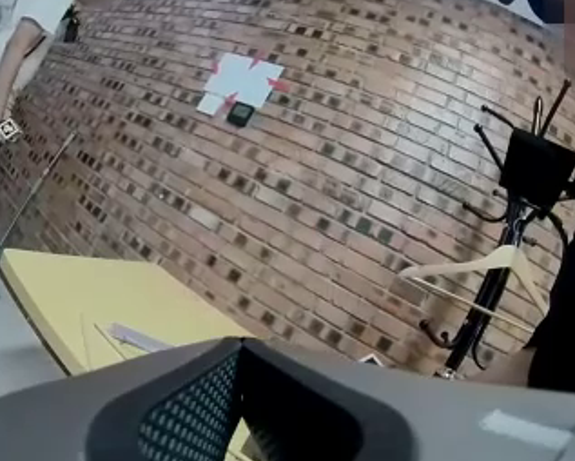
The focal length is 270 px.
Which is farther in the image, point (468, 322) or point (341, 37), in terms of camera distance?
point (341, 37)

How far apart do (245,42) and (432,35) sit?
0.799 m

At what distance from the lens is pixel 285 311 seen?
35.23 inches

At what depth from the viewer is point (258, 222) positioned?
94.3cm

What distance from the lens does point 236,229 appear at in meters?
0.951

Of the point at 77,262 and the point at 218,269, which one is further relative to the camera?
the point at 218,269

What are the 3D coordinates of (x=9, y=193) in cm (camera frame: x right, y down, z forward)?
(-175.9, -20.3, 120.2)

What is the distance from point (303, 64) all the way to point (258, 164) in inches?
18.09

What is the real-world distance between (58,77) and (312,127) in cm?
174.2

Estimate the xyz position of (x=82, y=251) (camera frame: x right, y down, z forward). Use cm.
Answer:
(-93.2, 11.6, 104.5)

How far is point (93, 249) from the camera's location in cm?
103.6

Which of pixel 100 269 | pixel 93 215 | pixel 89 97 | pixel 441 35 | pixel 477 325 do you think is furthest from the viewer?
pixel 89 97

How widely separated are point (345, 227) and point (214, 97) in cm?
74.2

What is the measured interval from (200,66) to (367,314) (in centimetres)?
121.0

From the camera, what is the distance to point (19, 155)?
1231mm

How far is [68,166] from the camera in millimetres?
1127

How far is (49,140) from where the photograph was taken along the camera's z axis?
1183mm

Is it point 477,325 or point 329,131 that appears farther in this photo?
point 329,131

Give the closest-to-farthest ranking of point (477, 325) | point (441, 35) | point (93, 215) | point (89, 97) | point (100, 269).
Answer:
point (477, 325), point (100, 269), point (441, 35), point (93, 215), point (89, 97)

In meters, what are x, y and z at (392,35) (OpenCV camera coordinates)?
(0.458, -0.775, 0.948)

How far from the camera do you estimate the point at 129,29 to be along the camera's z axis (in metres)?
1.191

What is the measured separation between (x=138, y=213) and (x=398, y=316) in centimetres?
103.2

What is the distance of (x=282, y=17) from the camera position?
40.68 inches
